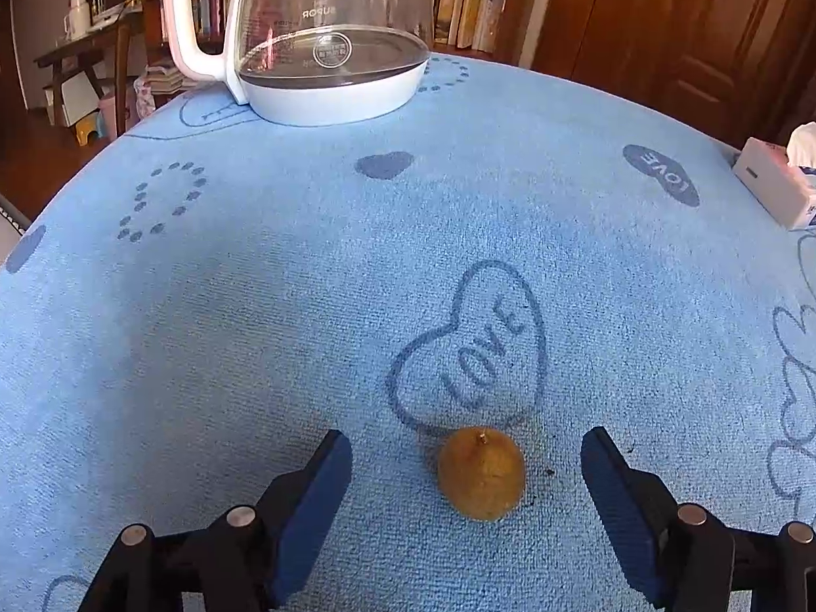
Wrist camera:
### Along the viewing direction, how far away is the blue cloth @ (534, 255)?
approx. 189 mm

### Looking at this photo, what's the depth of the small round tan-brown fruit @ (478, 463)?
approx. 108 mm

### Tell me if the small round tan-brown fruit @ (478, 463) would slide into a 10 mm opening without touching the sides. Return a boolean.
false

